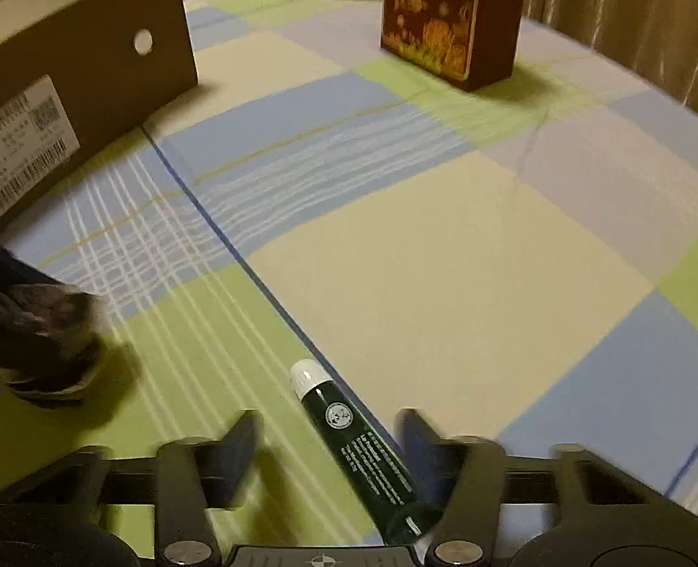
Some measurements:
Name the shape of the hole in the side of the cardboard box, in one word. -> Round
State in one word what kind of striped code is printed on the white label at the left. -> Barcode
What's the z-distance of the checked tablecloth @ [447, 251] from the camera? Roughly is fine. -> Approximately 237 millimetres.
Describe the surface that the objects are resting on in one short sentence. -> The objects are on a surface covered with a colourful checked cloth.
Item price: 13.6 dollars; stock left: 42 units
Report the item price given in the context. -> 13.6 dollars
